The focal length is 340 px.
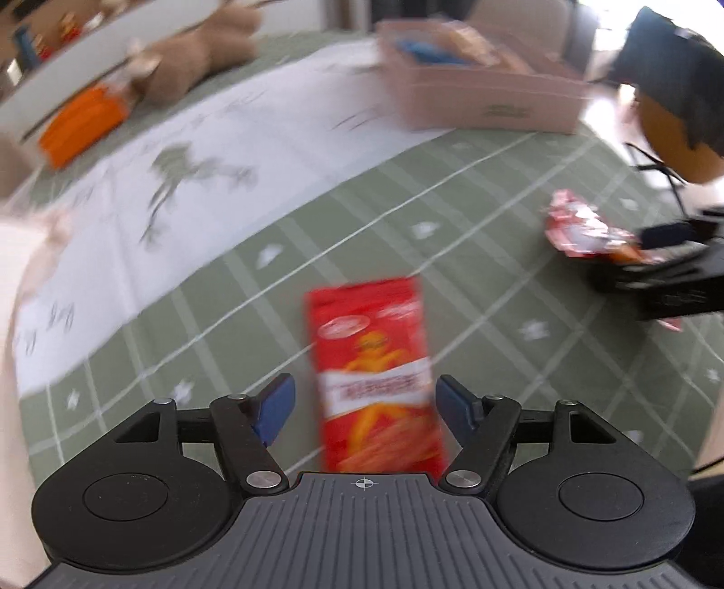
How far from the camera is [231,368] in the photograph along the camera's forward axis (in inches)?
7.24

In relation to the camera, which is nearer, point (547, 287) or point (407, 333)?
point (407, 333)

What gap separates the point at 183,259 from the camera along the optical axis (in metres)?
0.23

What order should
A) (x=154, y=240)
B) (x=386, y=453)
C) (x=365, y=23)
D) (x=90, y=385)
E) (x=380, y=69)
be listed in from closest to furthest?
(x=386, y=453) < (x=90, y=385) < (x=154, y=240) < (x=380, y=69) < (x=365, y=23)

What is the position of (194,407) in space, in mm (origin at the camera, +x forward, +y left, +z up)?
(172, 97, -62)

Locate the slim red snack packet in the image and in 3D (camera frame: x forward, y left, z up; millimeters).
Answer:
(375, 376), at (167, -7, -38)

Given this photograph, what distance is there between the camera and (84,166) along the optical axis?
1.090 ft

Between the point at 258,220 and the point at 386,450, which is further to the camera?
the point at 258,220

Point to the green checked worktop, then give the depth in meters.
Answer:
(475, 253), 0.216 meters

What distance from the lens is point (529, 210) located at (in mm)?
235

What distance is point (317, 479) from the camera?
2.42 inches

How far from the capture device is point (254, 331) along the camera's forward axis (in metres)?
0.20

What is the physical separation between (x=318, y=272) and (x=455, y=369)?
103mm

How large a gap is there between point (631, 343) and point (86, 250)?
0.46m

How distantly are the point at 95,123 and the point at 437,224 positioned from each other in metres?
0.52

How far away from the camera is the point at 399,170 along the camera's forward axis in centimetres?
26.1

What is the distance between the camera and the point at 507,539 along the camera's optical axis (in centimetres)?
4.2

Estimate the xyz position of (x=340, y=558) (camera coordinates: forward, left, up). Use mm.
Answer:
(41, 3, -40)

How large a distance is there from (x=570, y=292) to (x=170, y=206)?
1.068 ft
